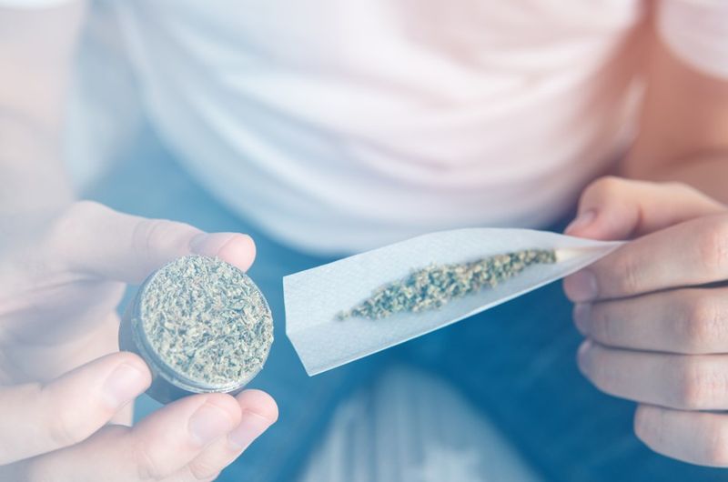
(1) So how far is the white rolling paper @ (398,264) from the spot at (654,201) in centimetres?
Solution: ~11.5 cm
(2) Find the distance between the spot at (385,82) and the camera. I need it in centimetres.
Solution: ~41.1 cm
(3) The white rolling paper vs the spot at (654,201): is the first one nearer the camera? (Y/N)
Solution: Y
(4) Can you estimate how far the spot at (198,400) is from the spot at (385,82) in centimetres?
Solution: ~16.9 cm
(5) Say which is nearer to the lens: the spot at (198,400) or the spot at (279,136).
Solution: the spot at (198,400)
